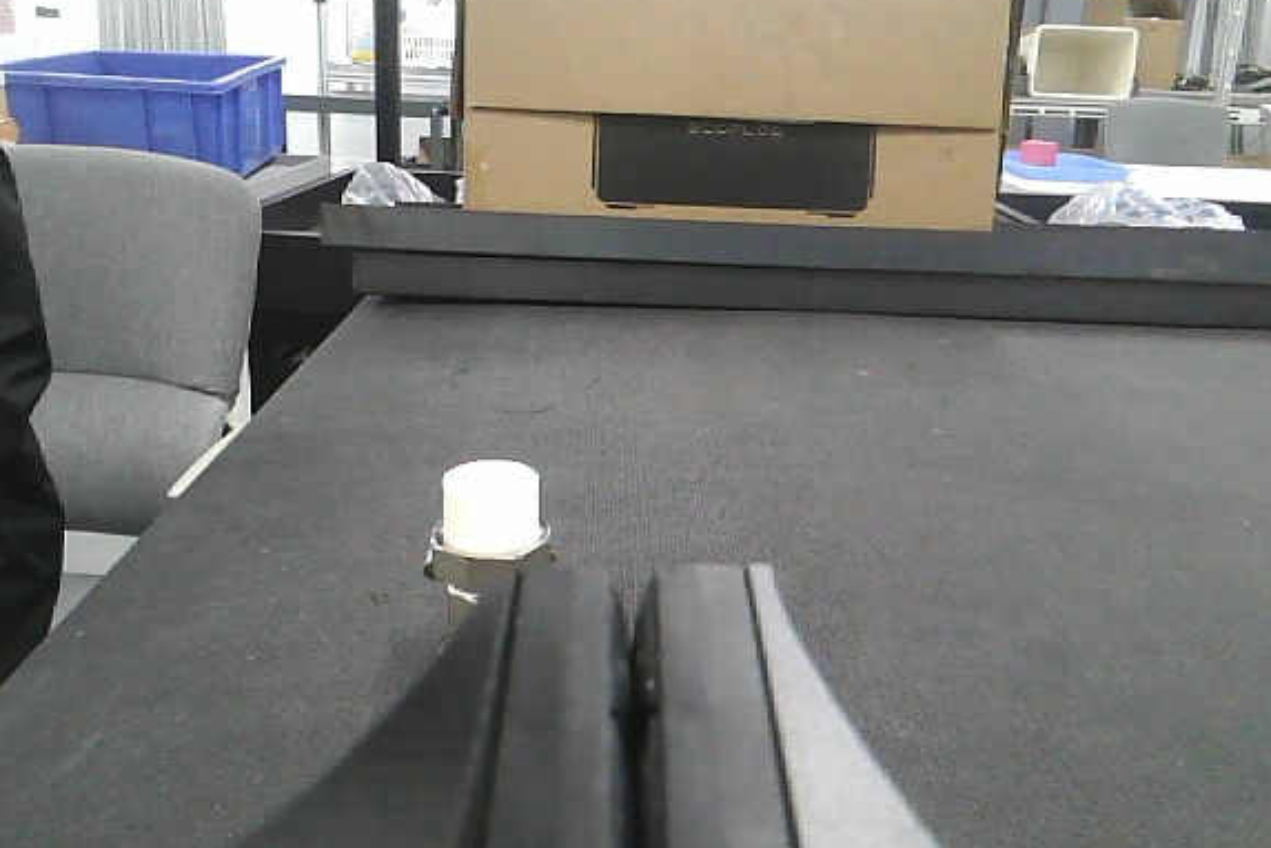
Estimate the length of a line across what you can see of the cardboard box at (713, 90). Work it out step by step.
True size ≈ 46.1 cm
Endpoints: (463, 80), (1001, 102)
Apparent size = √((1001 − 463)² + (102 − 80)²) = 538 px
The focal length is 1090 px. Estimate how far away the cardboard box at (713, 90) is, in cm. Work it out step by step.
Distance = focal length × true size / apparent size = 1090 × 46.1 / 538 = 93.4 cm
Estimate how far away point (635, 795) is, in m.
0.076
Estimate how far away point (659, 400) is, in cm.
72.6
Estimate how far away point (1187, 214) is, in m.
1.659
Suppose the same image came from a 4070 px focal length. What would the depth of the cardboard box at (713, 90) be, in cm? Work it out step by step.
Distance = focal length × true size / apparent size = 4070 × 46.1 / 538 = 348.7 cm
